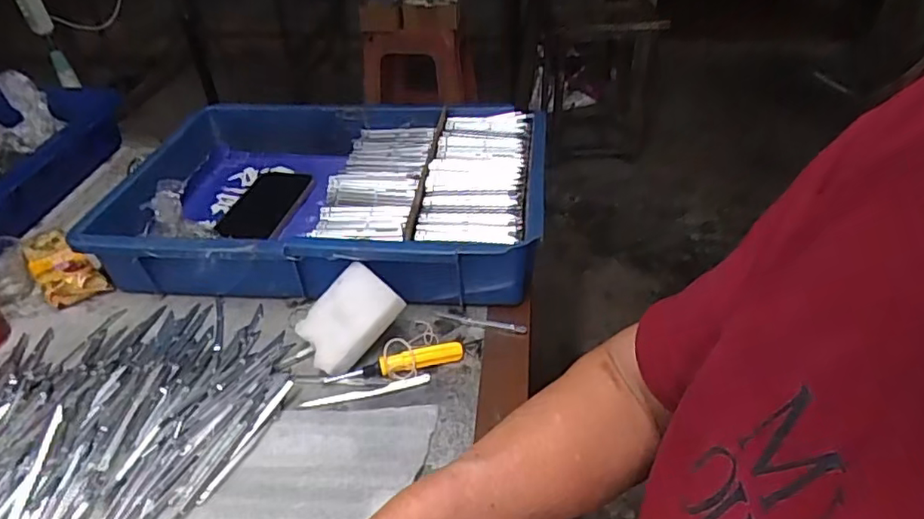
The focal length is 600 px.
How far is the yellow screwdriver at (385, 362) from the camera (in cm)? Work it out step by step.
Edges: (324, 378), (464, 349)
Actual size parallel to the image plane ≈ 11.9 cm
Apparent size = √((464 − 324)² + (378 − 349)²) = 143 px
Distance = focal length × actual size ÷ apparent size = 600 × 11.9 ÷ 143 = 49.9 cm
